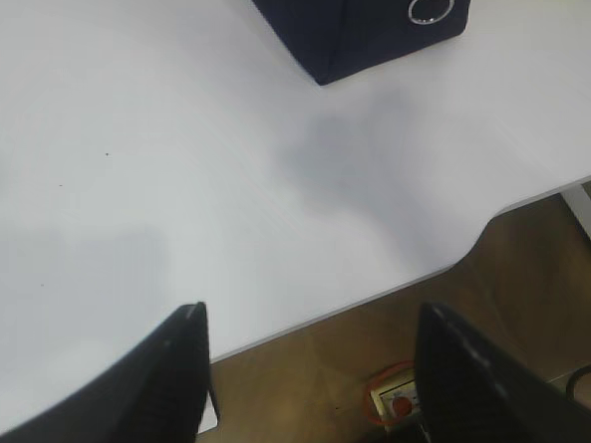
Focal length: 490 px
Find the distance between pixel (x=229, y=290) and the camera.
32.5 centimeters.
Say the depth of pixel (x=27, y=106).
37.6 centimeters.
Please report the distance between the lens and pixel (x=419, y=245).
34.1 centimeters.
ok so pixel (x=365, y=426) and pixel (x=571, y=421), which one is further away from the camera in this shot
Pixel (x=365, y=426).
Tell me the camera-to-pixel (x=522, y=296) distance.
113.6 centimeters.
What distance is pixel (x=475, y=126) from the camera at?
37.9 centimeters.
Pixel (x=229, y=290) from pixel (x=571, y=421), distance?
26.8 centimeters.
